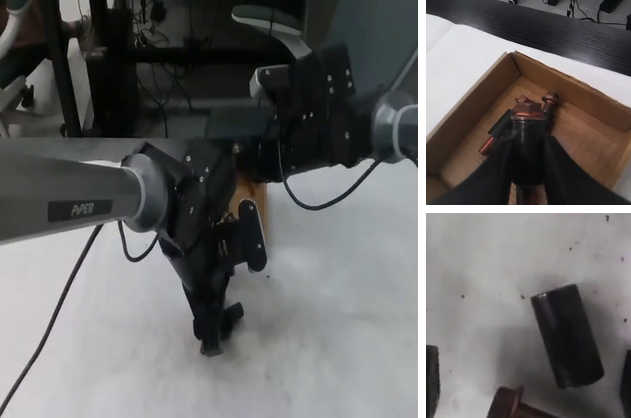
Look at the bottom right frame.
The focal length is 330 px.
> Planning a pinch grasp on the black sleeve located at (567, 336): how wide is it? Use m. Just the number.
0.018
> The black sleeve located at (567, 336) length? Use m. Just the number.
0.035
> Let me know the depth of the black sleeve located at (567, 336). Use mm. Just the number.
118
